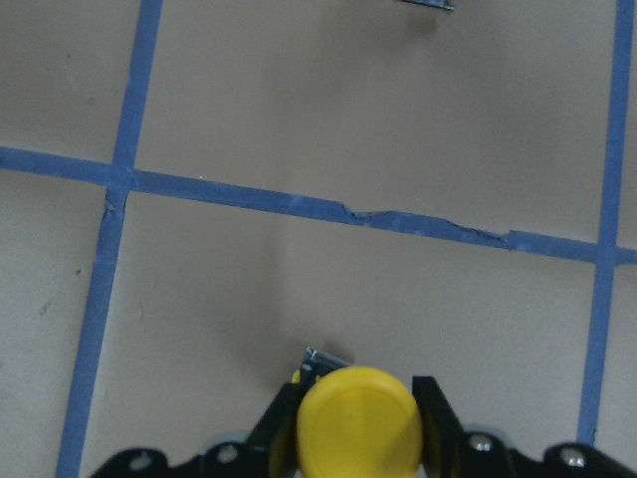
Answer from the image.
**Give me the direct distance from the spot at pixel (x=599, y=35) to the spot at pixel (x=291, y=424). Give it in m. Use a full sentence.**
The distance of the spot at pixel (x=599, y=35) from the spot at pixel (x=291, y=424) is about 0.240 m.

**distance from camera to the spot at pixel (x=129, y=325), in m? Use a full sentence.**
The spot at pixel (x=129, y=325) appears at a camera distance of 0.209 m.

**distance camera the spot at pixel (x=490, y=128)
Give it in m. Use a full sentence.**
The z-distance from the camera to the spot at pixel (x=490, y=128) is 0.227 m.

**From the camera, how far is the spot at pixel (x=599, y=35), in m? Use a full sentence.**
The range from the camera to the spot at pixel (x=599, y=35) is 0.234 m.

**How far is the spot at pixel (x=220, y=109) from where the picture was taken, in m? Use a full sentence.**
The distance between the lens and the spot at pixel (x=220, y=109) is 0.217 m.

**Range to the spot at pixel (x=102, y=217), in m? Use a full sentence.**
The spot at pixel (x=102, y=217) is at a depth of 0.210 m.

**Does the spot at pixel (x=151, y=198) or the spot at pixel (x=291, y=424) sit farther from the camera? Use a full sentence.**
For the spot at pixel (x=151, y=198) versus the spot at pixel (x=291, y=424), the deeper object is the spot at pixel (x=151, y=198).

**Next, the distance between the spot at pixel (x=102, y=217) and the spot at pixel (x=490, y=128). Give it in m. Reply in plain English.**
Straight-line distance, the spot at pixel (x=102, y=217) to the spot at pixel (x=490, y=128): 0.188 m.

